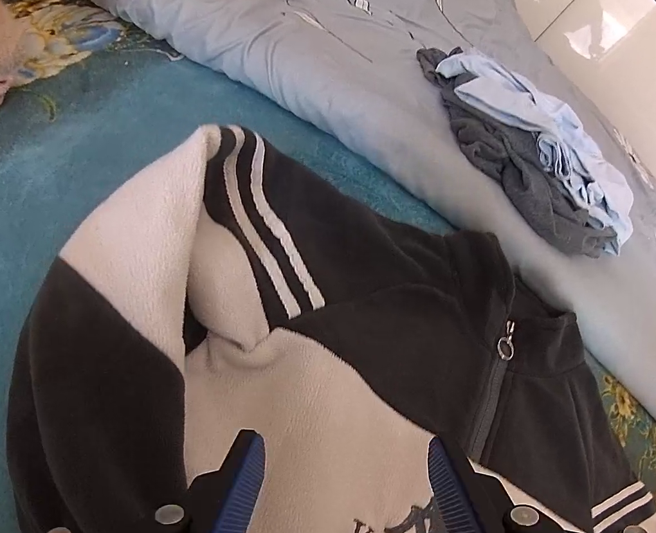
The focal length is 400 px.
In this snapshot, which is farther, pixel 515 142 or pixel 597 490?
pixel 515 142

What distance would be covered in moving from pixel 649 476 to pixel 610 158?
739mm

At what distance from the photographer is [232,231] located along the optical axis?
0.245 meters

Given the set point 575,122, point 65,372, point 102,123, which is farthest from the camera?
point 575,122

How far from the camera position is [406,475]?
0.222m

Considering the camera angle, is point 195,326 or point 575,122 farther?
point 575,122

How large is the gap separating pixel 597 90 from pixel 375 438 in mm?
1624

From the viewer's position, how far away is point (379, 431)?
0.232m

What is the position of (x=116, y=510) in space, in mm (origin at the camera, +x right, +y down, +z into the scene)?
(-88, 94, 119)

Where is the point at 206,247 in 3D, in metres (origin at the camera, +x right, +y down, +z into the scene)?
(-0.073, -0.013, 0.231)

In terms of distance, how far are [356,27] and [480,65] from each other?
17.4 centimetres

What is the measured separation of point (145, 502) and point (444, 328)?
0.796ft

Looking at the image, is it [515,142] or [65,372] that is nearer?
[65,372]

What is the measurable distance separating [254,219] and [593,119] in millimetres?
1093

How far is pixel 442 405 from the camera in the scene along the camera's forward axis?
0.261 metres

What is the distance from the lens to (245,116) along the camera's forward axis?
35.9cm

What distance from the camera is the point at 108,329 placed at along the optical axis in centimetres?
15.4

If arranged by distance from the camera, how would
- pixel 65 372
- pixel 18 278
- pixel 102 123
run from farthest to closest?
pixel 102 123, pixel 18 278, pixel 65 372

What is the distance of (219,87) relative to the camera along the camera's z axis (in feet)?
1.215

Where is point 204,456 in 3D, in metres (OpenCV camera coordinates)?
(-0.067, 0.098, 0.183)

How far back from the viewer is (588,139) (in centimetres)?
44.0

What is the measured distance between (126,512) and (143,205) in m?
0.143

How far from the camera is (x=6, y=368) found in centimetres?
17.4
